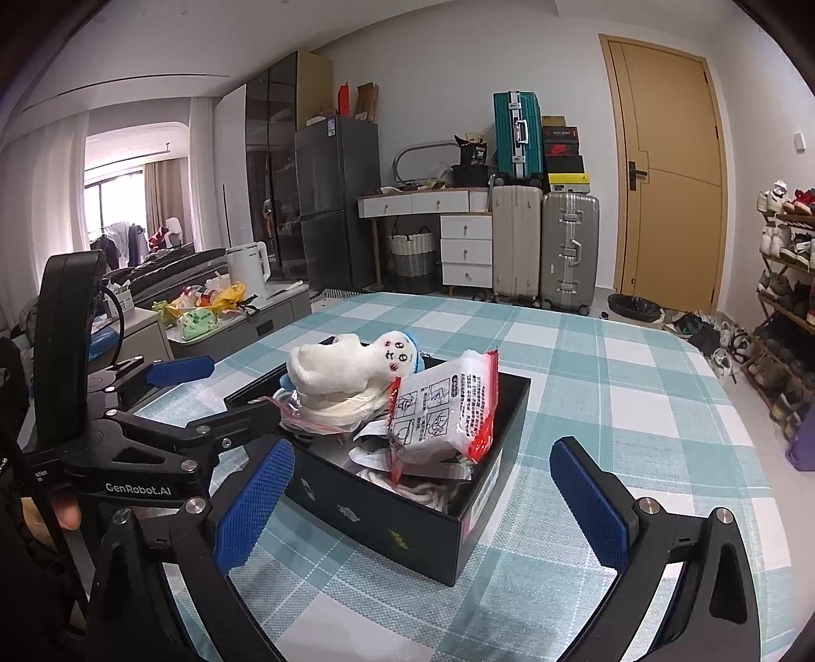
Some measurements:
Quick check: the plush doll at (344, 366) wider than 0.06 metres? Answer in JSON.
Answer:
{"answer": false}
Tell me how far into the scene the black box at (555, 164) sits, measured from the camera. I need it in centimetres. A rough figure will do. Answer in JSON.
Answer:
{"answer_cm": 150}
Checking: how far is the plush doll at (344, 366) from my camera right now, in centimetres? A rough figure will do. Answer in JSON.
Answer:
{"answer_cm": 18}
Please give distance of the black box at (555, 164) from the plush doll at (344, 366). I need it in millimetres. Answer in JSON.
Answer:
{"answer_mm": 1939}
